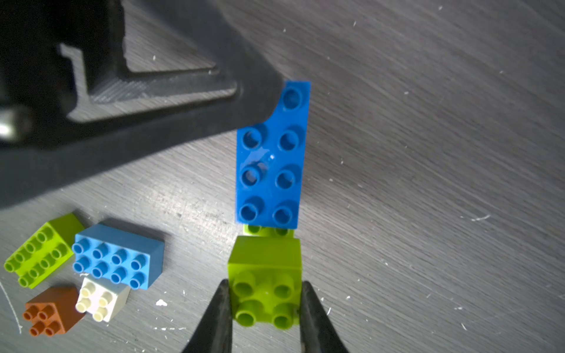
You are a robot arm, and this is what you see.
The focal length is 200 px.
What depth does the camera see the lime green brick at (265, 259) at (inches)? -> about 3.2 inches
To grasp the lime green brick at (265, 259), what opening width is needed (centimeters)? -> about 2.9 centimeters
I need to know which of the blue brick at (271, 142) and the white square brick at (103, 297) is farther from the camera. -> the white square brick
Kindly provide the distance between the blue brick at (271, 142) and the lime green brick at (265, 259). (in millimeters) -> about 46 millimeters
